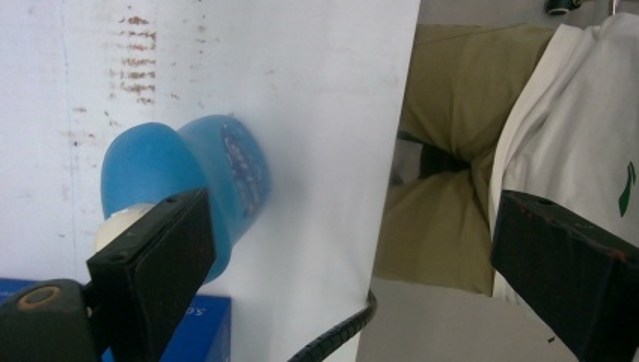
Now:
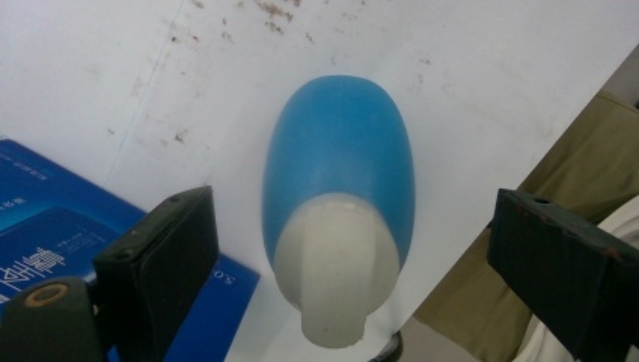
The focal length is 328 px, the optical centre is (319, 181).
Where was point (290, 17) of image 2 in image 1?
[152, 87]
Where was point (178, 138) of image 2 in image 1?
hidden
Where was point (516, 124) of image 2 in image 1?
[366, 86]
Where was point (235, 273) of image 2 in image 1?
[206, 305]
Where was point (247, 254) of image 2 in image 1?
[213, 285]
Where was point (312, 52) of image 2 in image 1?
[182, 105]
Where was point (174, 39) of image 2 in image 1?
[76, 144]
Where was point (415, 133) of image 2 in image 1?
[292, 129]
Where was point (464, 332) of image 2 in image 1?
[447, 272]
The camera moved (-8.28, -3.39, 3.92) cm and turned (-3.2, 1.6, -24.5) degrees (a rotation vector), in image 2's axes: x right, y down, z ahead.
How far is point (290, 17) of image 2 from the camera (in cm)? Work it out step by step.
Match in image 1: (152, 87)
Lens distortion: small
Without the rotation = (152, 87) rotated by (3.2, -1.6, 24.5) degrees = (197, 0)
Disparity in x = 197 - 290 = -93 px
Pixels from centre = 197 - 319 = -122 px
Depth = (focal length · move right - pixels from centre · move ahead) / disparity = (328 · (-8.28) - (-122) · 3.92) / (-93) = (-2715.84 - (-478.24)) / (-93) = -2237.6 / (-93) = 24.1 cm
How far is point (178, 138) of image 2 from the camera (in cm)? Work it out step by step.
Match in image 1: hidden, so can't triangulate
Depth ≈ 26.7 cm
